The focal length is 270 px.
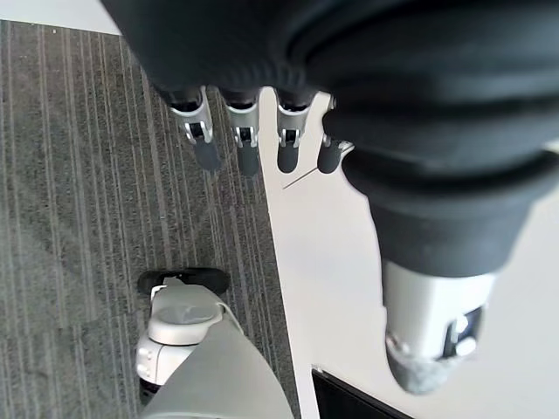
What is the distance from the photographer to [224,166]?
28.80 inches

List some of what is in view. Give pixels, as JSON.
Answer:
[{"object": "floor", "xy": [79, 175]}]

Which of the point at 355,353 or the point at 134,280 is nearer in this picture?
the point at 355,353

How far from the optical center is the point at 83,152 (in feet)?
1.975

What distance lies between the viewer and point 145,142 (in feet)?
2.158

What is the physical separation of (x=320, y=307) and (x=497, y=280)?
1.154 feet

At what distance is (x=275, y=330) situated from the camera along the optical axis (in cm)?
71.4

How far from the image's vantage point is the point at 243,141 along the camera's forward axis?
0.178 metres

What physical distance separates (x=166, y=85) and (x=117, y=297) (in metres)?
0.636

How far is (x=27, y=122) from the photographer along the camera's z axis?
0.568 metres

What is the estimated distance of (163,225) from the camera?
2.121 ft

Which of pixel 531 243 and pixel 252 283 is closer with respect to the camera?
pixel 531 243

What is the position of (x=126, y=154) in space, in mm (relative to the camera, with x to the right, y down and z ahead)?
(-371, -165, 636)

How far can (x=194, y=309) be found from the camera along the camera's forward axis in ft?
1.043

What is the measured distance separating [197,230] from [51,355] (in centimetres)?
36.4

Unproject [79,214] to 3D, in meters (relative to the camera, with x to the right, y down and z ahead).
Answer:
(-0.438, -0.023, 0.583)

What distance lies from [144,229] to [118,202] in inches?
3.13
